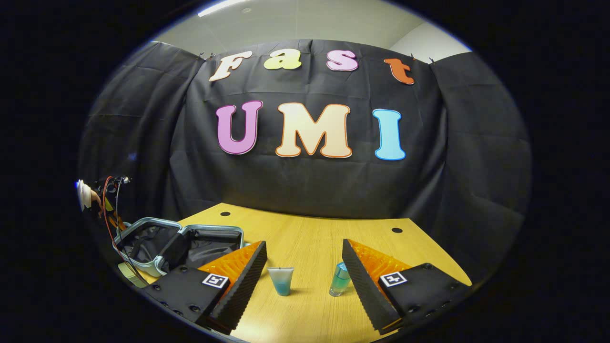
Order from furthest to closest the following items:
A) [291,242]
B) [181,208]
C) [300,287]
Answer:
[181,208] → [291,242] → [300,287]

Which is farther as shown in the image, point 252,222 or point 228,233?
point 252,222

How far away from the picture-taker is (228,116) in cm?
73.1

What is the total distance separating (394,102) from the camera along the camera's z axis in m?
0.673

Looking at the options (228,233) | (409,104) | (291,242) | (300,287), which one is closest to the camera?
(300,287)

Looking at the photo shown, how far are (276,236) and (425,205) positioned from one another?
86.7cm

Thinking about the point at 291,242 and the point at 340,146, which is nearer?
the point at 291,242

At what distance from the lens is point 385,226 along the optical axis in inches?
25.96

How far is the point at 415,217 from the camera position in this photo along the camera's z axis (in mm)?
721

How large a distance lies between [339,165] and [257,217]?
0.507m

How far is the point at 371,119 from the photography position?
0.703 m

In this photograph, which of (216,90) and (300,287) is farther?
(216,90)

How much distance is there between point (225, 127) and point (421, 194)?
4.026 feet

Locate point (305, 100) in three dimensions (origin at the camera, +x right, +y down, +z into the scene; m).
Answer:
(0.002, -0.468, 0.732)

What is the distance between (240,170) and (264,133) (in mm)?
263

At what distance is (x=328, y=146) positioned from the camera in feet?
2.362

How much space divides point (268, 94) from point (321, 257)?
0.933m

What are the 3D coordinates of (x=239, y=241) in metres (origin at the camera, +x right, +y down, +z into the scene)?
(-0.229, 0.256, 0.450)

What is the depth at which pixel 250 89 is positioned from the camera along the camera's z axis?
734 millimetres

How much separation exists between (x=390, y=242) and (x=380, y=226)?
6.07 inches

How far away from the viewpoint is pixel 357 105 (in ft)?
2.337

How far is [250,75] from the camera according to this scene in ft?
2.390

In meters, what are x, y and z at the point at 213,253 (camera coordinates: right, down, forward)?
(-0.308, 0.291, 0.378)
